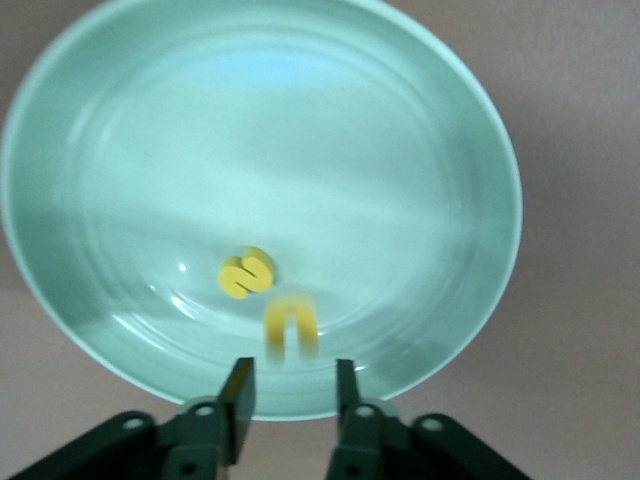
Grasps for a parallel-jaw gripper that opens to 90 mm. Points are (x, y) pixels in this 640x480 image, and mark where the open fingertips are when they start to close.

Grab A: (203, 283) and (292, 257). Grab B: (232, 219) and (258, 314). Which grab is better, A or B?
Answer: A

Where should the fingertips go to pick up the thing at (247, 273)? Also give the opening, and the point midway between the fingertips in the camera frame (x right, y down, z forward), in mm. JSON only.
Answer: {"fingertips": [[196, 260], [294, 282]], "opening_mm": 46, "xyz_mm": [-36, 14, 181]}

